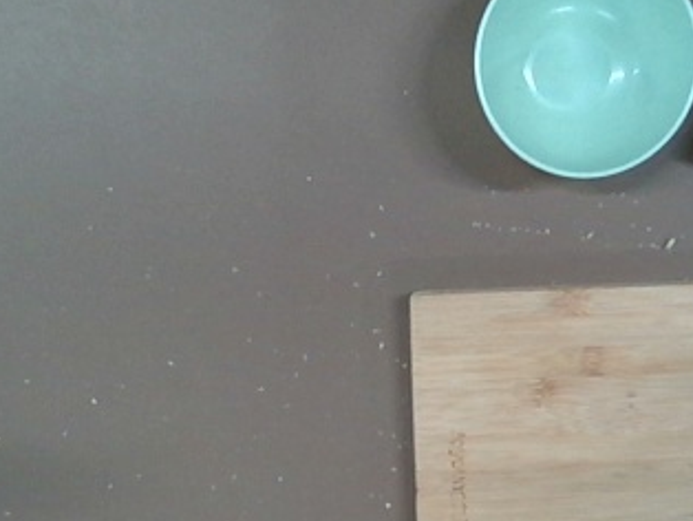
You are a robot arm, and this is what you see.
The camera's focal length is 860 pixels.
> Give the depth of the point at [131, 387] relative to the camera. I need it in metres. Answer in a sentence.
In this image, the depth of the point at [131, 387] is roughly 0.538 m.
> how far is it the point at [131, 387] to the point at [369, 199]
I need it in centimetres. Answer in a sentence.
The actual distance between the point at [131, 387] and the point at [369, 199] is close to 18.8 cm.
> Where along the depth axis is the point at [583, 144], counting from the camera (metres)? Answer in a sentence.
The distance between the lens and the point at [583, 144] is 0.481 m.
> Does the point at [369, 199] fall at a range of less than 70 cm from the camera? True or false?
True
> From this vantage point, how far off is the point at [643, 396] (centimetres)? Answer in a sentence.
Seen from the camera, the point at [643, 396] lies at a depth of 50.6 cm.
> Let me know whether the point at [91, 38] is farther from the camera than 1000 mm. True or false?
False
